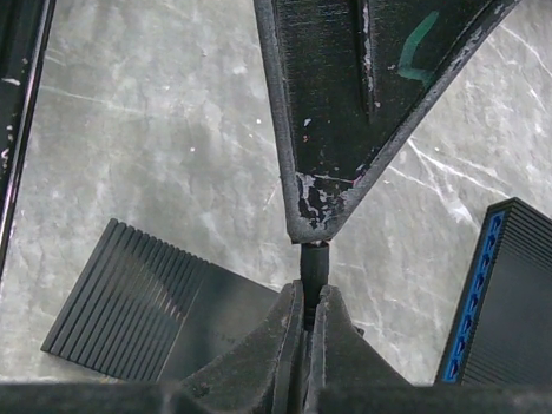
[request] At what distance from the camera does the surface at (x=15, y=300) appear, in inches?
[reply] approx. 10.0 in
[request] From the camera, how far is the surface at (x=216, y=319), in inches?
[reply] approx. 9.8 in
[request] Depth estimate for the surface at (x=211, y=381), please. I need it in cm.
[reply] approx. 8.0 cm
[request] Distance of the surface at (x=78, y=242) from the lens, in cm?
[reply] approx. 26.8 cm
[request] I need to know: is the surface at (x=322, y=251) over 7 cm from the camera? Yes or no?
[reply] yes
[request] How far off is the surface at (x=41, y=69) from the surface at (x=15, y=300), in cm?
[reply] approx. 12.1 cm
